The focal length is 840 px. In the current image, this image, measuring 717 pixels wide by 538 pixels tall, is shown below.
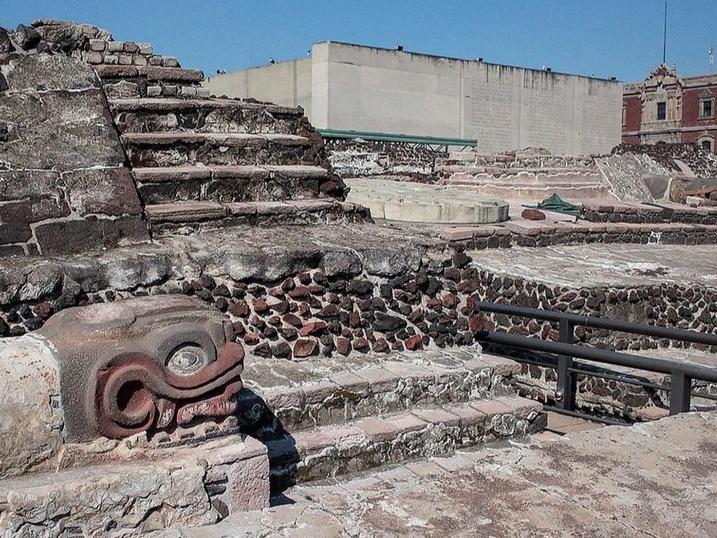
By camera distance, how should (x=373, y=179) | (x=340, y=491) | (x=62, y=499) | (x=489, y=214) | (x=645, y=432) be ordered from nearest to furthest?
(x=62, y=499), (x=645, y=432), (x=340, y=491), (x=489, y=214), (x=373, y=179)

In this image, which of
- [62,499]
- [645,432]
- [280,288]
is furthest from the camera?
[280,288]

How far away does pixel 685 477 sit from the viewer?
2701 mm

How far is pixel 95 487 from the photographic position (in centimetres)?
246

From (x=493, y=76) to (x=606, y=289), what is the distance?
21.4m

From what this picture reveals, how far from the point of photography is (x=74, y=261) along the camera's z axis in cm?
406

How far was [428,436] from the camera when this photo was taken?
432cm

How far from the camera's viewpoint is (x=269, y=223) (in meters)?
5.49

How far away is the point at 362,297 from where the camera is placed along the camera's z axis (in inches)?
190

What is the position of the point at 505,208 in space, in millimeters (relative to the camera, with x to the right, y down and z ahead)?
(1999, -833, 11581)

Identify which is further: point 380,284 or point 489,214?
point 489,214

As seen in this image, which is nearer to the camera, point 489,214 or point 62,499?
point 62,499

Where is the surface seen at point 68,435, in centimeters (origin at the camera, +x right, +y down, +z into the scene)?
(-90, 52, 254)

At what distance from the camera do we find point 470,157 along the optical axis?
18218 mm

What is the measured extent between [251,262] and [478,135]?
25160mm

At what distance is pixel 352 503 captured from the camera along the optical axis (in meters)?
2.56

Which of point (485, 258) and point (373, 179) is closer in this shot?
point (485, 258)

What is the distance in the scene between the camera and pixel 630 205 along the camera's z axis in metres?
14.3

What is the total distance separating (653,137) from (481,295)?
38.4 meters

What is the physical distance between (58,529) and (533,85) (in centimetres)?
2934

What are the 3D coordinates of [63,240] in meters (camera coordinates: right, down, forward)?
(-1.57, -0.15, 4.38)

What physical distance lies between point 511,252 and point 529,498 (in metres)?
7.89

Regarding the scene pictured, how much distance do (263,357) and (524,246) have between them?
22.5 feet
